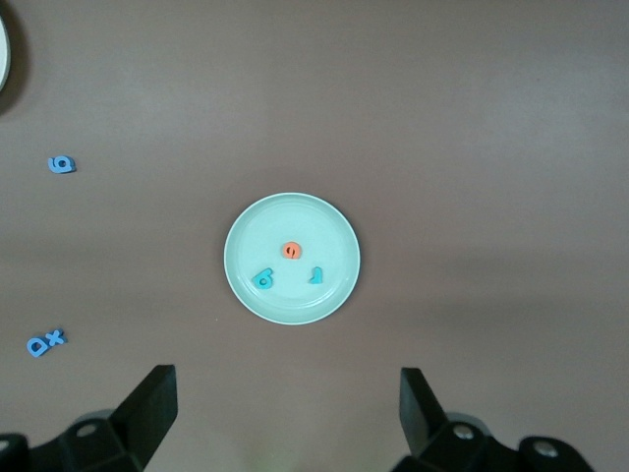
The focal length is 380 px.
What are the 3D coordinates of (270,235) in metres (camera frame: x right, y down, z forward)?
(-0.069, -0.003, 0.571)

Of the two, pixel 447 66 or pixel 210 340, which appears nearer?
pixel 447 66

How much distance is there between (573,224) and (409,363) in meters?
0.325

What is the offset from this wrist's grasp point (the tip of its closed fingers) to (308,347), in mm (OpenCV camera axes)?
(-3, 116, 444)

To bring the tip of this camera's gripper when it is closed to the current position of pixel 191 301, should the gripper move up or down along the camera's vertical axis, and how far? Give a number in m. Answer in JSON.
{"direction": "down", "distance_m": 0.041}

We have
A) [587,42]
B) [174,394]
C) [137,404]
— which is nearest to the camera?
[137,404]

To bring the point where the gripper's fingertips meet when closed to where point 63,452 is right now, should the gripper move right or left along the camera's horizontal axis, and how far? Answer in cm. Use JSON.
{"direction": "left", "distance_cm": 5.5}

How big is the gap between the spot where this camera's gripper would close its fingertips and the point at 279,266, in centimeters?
41.9

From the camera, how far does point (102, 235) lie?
0.583 meters

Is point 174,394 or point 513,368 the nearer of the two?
point 174,394

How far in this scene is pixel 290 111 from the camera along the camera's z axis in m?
0.542

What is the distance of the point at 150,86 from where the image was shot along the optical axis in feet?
1.772

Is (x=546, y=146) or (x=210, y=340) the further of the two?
(x=210, y=340)

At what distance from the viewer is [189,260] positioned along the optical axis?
23.10 inches

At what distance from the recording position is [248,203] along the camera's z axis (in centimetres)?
56.8

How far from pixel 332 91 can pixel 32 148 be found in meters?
0.452

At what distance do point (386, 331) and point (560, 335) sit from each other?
273 millimetres

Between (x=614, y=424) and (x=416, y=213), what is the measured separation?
480mm

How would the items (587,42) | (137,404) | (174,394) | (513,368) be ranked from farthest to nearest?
(513,368) > (587,42) > (174,394) > (137,404)

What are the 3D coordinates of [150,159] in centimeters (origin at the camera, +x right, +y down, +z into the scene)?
(-24.6, -11.5, 56.0)

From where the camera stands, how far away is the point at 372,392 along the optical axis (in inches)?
24.37

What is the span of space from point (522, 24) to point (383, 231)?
0.339 m

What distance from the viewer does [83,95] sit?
1.788ft

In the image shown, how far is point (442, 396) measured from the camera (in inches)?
24.27

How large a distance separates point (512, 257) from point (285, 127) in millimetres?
390

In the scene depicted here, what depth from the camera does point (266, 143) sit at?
551 mm

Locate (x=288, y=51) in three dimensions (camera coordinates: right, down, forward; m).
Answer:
(-0.040, -0.259, 0.527)
